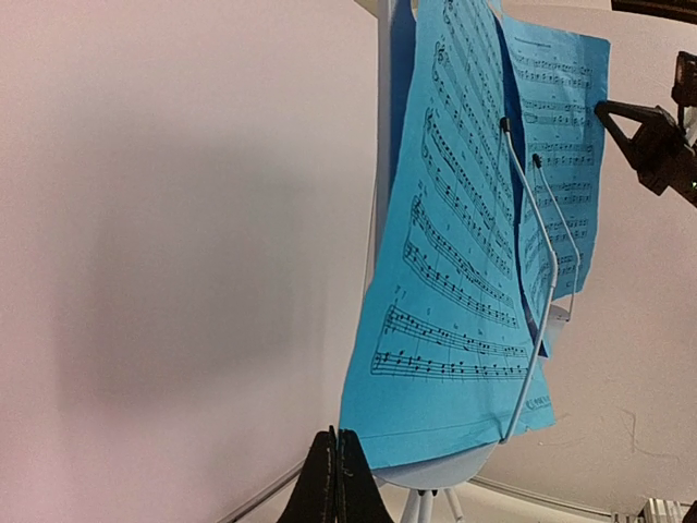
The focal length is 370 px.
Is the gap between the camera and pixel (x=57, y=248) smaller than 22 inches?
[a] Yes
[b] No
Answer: a
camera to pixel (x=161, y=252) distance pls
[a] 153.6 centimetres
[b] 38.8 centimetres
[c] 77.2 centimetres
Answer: b
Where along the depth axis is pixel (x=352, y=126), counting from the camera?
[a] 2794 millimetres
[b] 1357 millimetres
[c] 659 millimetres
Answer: c
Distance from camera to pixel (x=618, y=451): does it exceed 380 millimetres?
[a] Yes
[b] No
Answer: a
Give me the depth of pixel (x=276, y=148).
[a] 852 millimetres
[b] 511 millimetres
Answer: b
